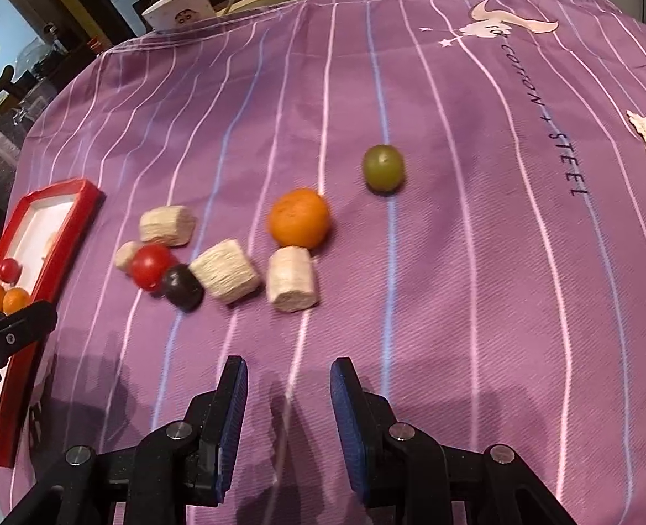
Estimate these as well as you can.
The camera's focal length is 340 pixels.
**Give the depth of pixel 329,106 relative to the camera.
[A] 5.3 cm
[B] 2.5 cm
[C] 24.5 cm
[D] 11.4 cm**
C

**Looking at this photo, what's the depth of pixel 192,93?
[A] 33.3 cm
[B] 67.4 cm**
A

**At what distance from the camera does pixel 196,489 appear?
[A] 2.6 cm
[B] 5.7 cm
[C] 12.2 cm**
B

